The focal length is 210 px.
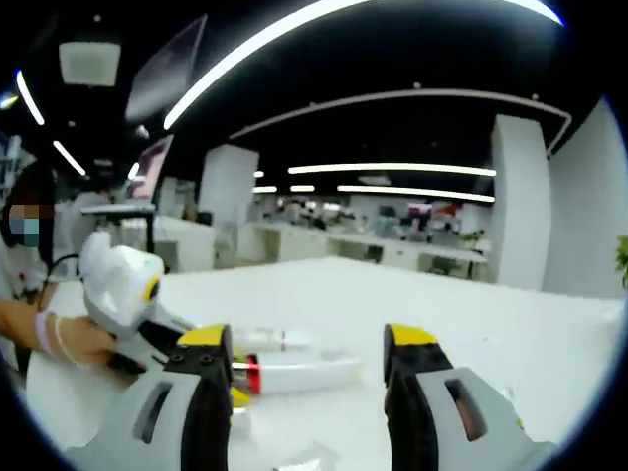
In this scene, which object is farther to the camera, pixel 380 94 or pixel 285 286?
pixel 380 94

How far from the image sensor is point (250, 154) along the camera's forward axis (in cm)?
452.0

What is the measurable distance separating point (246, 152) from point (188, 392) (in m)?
5.06

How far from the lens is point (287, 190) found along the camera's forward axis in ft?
16.32

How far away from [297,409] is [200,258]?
1.98 m

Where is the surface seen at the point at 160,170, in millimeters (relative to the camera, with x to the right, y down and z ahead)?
(-506, -216, 539)

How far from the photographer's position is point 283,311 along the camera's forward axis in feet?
1.28

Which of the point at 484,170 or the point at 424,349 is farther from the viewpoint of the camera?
the point at 484,170

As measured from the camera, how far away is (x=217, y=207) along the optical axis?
4.09 metres

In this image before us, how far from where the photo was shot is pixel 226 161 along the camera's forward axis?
4.10 metres

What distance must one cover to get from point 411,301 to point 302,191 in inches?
181.67

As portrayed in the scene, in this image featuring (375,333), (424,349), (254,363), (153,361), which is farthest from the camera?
(375,333)

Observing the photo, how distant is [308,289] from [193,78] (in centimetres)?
311.2

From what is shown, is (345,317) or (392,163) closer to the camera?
(345,317)

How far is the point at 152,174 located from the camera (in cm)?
54.5

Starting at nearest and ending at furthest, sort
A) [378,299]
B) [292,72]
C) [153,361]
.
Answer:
[153,361] → [378,299] → [292,72]

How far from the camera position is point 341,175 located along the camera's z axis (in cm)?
483.2

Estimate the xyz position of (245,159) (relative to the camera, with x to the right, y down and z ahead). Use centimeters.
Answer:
(-155.1, -174.3, 444.2)

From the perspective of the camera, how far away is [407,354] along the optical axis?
2.62 inches

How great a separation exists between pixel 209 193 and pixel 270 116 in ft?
7.02

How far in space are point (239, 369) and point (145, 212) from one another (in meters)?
0.62

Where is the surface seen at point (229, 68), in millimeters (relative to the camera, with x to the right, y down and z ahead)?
(-911, -1826, 1617)

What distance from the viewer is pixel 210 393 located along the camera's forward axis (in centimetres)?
5.6
